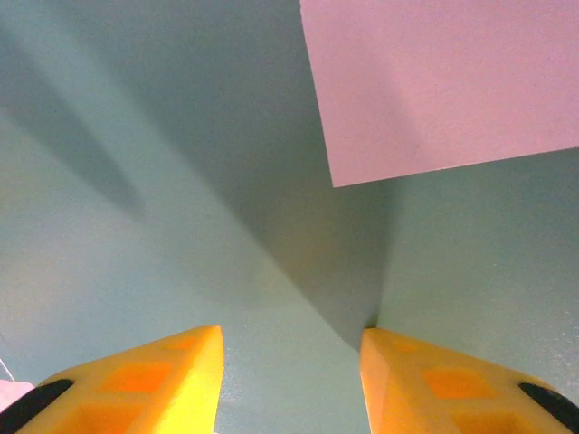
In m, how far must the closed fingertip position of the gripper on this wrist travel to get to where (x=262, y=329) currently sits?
0.013

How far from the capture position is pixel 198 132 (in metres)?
0.078

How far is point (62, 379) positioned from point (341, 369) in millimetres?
68

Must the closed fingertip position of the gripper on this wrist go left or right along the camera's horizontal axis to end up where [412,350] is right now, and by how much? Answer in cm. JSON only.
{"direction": "right", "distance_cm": 2.5}

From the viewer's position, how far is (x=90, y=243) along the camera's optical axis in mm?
110

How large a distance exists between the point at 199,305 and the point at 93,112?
0.060 metres

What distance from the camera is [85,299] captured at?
128 mm

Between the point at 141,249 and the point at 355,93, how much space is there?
75mm

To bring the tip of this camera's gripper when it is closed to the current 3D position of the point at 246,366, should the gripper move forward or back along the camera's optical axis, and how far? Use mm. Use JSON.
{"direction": "forward", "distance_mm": 21}

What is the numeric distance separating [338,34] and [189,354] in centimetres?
6.7

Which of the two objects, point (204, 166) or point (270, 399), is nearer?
point (204, 166)

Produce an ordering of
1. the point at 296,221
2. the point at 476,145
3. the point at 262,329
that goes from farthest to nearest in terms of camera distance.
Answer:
the point at 262,329 → the point at 296,221 → the point at 476,145

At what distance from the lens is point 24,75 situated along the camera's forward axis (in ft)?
0.284

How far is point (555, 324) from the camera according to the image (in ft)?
0.236

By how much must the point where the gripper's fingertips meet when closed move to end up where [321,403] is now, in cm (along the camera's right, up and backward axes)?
(0.9, -2.5, -1.7)

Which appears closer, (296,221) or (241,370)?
(296,221)

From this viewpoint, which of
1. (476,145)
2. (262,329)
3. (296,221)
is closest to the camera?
(476,145)

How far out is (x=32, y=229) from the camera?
117mm

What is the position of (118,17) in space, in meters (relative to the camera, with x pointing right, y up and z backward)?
(-0.034, 0.040, -0.071)

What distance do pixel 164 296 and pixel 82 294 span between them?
0.038 metres

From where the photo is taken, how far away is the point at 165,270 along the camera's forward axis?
10.5cm

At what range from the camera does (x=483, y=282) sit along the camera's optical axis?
0.073 m

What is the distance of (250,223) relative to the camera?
86 mm

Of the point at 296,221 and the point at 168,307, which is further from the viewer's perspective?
the point at 168,307

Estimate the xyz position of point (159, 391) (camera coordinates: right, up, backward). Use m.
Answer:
(-0.022, -0.030, -0.060)

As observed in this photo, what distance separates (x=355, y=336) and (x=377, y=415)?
1.9 centimetres

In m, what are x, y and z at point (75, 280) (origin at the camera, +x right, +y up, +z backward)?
(-0.074, -0.022, -0.124)
